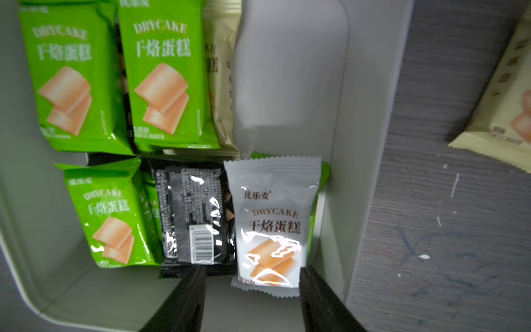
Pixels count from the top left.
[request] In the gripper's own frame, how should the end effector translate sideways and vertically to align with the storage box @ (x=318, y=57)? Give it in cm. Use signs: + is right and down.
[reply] 4, -9
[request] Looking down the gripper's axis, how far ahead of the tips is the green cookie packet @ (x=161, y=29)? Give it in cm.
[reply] 4
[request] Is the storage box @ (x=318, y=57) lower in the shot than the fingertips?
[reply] no
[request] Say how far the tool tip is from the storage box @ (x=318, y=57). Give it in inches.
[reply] 5
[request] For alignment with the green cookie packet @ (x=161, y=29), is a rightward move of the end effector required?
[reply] no
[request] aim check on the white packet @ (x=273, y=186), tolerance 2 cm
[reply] no
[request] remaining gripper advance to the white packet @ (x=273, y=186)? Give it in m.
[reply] 0.03
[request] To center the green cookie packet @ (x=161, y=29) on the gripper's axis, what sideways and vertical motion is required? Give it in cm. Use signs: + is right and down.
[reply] -5, -10
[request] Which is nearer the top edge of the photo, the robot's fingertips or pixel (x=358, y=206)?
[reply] pixel (x=358, y=206)
